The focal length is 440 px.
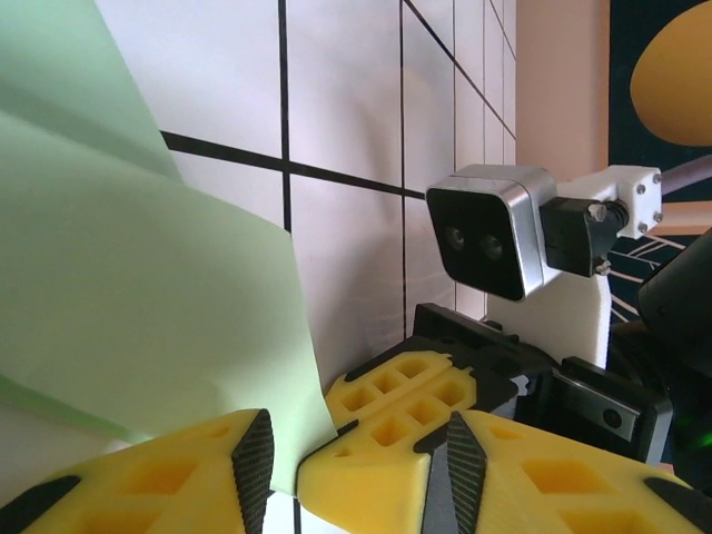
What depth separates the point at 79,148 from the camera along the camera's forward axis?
83 mm

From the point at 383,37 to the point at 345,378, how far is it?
15.5 cm

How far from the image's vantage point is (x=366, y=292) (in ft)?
0.632

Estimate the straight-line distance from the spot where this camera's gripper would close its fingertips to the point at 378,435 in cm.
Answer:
4.8

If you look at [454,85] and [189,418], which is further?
[454,85]

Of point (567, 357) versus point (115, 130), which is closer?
point (115, 130)

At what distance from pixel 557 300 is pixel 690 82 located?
579 mm

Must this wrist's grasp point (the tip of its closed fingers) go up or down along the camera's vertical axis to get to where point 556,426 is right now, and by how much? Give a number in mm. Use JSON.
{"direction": "down", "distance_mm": 23}

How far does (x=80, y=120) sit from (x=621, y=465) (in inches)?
4.39

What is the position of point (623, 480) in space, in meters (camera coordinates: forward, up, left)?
(0.063, -0.030, -0.039)

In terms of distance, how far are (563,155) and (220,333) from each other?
61.7cm

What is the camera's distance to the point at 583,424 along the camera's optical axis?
5.89 inches

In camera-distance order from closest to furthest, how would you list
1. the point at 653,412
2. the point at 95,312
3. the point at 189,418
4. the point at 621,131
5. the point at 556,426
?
the point at 95,312 → the point at 189,418 → the point at 653,412 → the point at 556,426 → the point at 621,131

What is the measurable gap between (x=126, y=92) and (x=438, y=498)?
5.17 inches

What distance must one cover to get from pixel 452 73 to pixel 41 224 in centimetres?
29.0

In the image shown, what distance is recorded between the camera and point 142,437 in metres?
0.097

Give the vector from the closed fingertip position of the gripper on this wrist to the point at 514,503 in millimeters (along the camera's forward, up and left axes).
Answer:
(-35, 3, -20)

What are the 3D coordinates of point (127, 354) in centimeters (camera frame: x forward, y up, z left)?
(9.3, -1.8, 4.8)

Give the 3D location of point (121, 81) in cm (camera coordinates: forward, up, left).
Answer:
(9.1, 3.9, 4.8)

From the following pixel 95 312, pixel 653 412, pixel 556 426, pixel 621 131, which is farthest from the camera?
pixel 621 131

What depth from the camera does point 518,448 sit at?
72 mm

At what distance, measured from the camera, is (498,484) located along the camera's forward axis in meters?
0.064

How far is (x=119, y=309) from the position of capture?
91 mm

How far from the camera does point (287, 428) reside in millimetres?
131

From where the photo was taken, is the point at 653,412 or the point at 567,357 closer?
the point at 653,412

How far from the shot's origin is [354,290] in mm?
183

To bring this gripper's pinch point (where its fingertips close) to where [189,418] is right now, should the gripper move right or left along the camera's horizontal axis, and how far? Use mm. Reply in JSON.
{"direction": "left", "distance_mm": 42}
